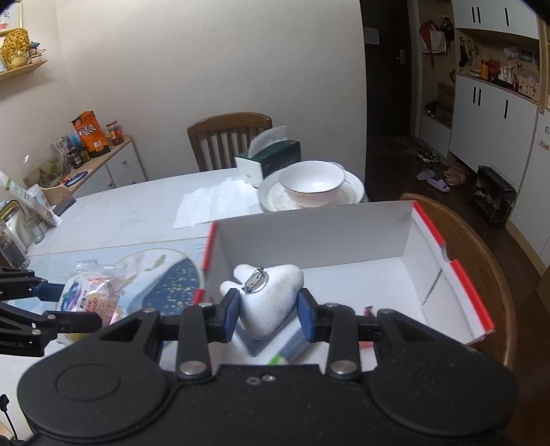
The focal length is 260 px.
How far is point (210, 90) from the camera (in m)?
1.123
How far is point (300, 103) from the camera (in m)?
1.168
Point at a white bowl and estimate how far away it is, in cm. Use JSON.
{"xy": [312, 183], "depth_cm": 46.7}
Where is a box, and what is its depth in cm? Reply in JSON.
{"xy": [283, 154], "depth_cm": 59.0}
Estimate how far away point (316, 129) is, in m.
1.253
